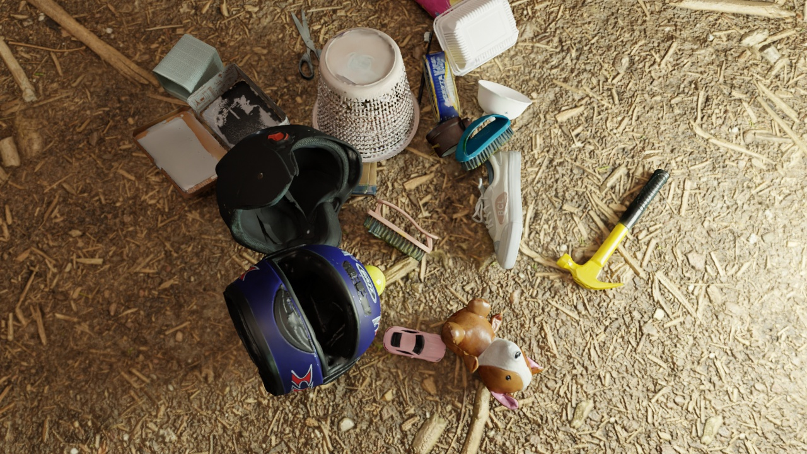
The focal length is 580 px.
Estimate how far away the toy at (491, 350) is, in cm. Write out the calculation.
Opposite edges: (455, 312), (526, 387)
Real size across the line of sight ≈ 19.3 cm
Apparent size = √((526 − 455)² + (387 − 312)²) = 103 px
Distance from the camera = focal length × real size / apparent size = 580 × 19.3 / 103 = 108.7 cm
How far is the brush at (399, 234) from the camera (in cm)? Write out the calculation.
Opposite edges: (368, 211), (432, 249)
Real size across the line of sight ≈ 14.8 cm
Apparent size = √((432 − 368)² + (249 − 211)²) = 74 px
Distance from the camera = focal length × real size / apparent size = 580 × 14.8 / 74 = 116.0 cm
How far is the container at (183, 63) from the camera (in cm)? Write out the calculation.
Opposite edges: (210, 45), (168, 93)
Real size across the line of sight ≈ 13.2 cm
Apparent size = √((210 − 168)² + (93 − 45)²) = 64 px
Distance from the camera = focal length × real size / apparent size = 580 × 13.2 / 64 = 119.6 cm
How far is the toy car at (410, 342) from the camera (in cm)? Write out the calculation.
Opposite edges: (383, 338), (445, 351)
Real size across the line of sight ≈ 12.2 cm
Apparent size = √((445 − 383)² + (351 − 338)²) = 63 px
Distance from the camera = focal length × real size / apparent size = 580 × 12.2 / 63 = 112.3 cm
